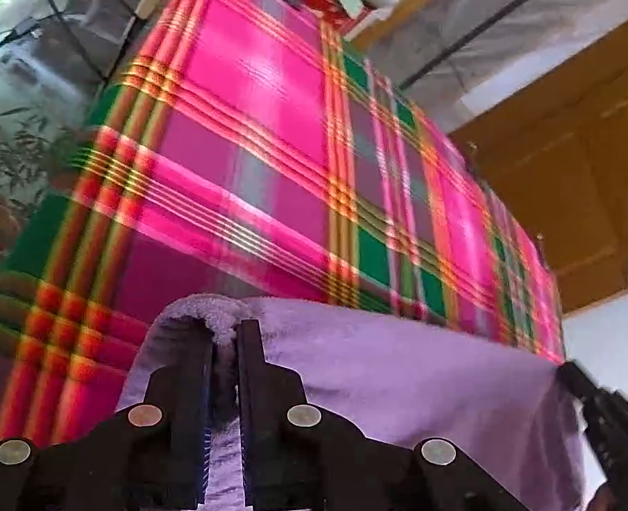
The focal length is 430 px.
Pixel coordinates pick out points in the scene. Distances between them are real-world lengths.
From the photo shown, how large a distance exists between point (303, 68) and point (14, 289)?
0.907 ft

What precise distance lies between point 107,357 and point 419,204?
11.86 inches

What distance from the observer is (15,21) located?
10.18 inches

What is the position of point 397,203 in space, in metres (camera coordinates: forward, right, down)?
(0.347, 0.069, -0.041)

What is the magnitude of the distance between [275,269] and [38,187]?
0.612 feet

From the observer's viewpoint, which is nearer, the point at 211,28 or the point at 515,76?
the point at 211,28

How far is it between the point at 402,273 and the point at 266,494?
0.259 m

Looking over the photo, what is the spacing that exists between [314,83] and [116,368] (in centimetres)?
26.6

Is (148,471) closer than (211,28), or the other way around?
(148,471)

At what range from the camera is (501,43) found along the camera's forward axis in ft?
5.015

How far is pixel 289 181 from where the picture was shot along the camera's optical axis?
25.7 cm

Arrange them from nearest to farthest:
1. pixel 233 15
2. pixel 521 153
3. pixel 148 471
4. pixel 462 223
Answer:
pixel 148 471 → pixel 233 15 → pixel 462 223 → pixel 521 153

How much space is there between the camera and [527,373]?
0.323m

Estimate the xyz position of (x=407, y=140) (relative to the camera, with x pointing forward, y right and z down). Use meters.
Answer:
(0.414, 0.097, -0.112)

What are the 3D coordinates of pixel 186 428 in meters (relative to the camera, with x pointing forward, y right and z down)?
(0.075, -0.023, 0.034)

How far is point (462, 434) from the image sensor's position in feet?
0.823

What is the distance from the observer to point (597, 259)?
1171 millimetres

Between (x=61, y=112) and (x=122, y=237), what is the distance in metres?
0.203

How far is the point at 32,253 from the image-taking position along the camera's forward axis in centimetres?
13.7

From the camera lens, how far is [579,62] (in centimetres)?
147.2

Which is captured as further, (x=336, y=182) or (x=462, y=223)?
(x=462, y=223)

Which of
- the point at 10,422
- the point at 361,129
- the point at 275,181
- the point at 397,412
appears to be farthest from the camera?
the point at 361,129

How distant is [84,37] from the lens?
322 mm
